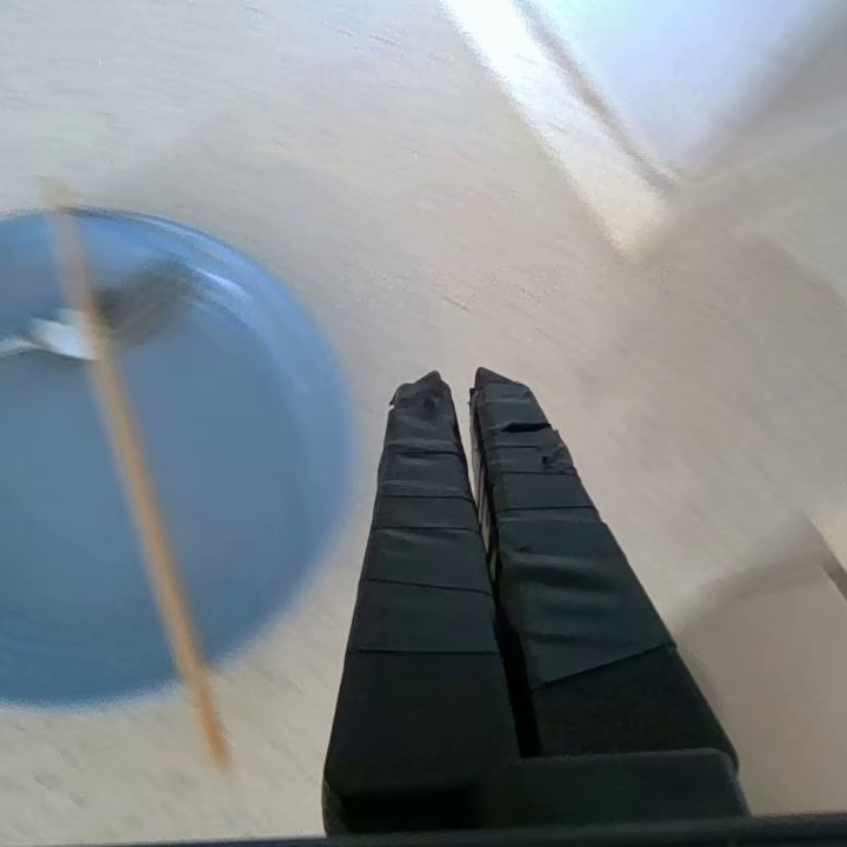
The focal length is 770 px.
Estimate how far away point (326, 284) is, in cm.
38.6
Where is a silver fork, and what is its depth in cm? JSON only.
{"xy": [138, 304], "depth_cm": 34.5}
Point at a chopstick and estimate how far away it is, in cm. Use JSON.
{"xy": [59, 198], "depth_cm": 36.4}
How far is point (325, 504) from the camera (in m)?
0.329
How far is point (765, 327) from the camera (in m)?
0.452
